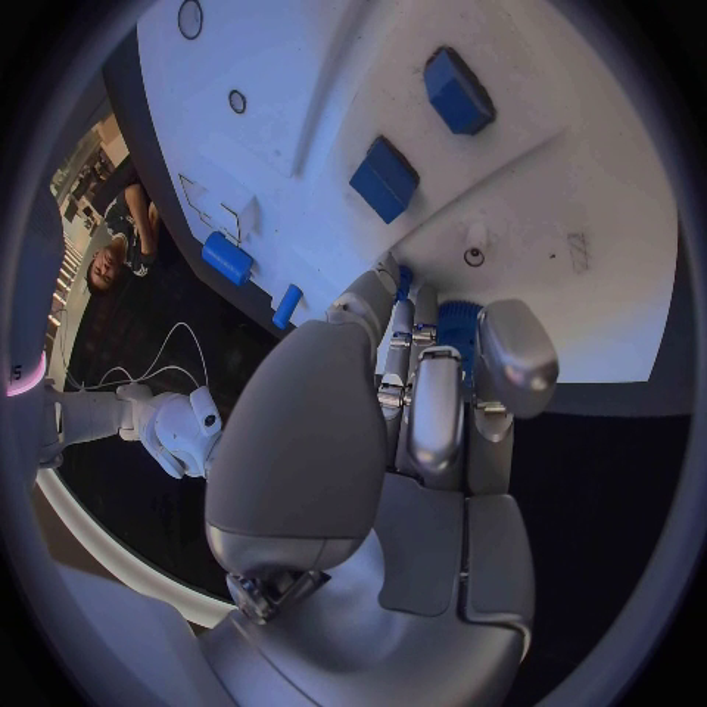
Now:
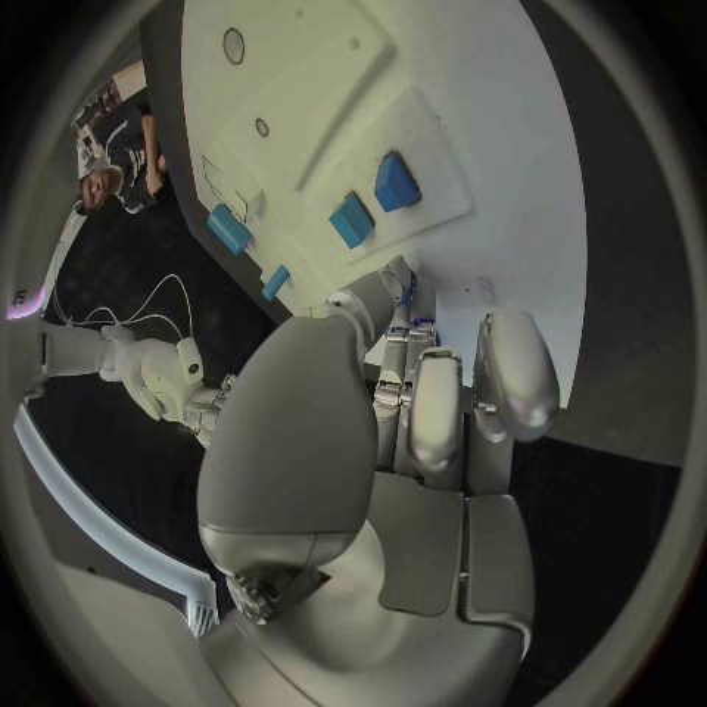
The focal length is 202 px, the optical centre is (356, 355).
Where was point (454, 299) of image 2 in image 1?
[532, 272]
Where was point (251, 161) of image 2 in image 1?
[232, 159]
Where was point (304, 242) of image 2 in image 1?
[315, 246]
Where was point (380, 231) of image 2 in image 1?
[427, 191]
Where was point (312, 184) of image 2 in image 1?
[316, 156]
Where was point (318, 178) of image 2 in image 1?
[323, 143]
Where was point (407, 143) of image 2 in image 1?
[463, 33]
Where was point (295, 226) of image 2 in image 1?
[301, 227]
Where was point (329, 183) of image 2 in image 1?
[340, 137]
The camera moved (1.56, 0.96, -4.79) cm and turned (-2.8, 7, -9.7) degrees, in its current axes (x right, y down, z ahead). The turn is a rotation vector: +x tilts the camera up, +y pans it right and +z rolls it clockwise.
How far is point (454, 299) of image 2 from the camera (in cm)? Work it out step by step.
In image 1: (532, 272)
Lens distortion: too large to triangulate
Depth ~ 13.7 cm
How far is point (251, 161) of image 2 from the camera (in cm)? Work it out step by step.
In image 1: (232, 159)
Lens distortion: too large to triangulate
Depth ~ 13.0 cm
